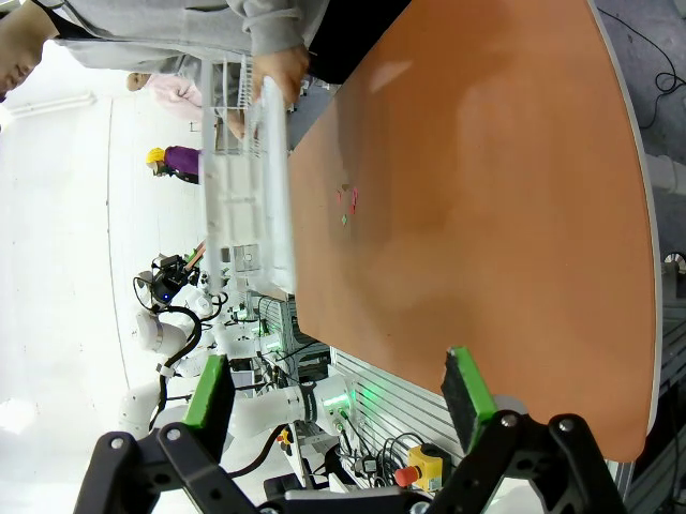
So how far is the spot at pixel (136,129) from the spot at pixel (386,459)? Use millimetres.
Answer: About 5076 mm.
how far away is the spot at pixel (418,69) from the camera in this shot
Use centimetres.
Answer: I'd estimate 53.9 cm.
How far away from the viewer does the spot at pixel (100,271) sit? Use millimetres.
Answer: 4117 mm, roughly.
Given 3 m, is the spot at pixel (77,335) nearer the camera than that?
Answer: no
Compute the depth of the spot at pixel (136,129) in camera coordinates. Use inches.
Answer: About 174.5 in from the camera.
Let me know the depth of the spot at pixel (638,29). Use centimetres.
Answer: I'd say 95.7 cm.
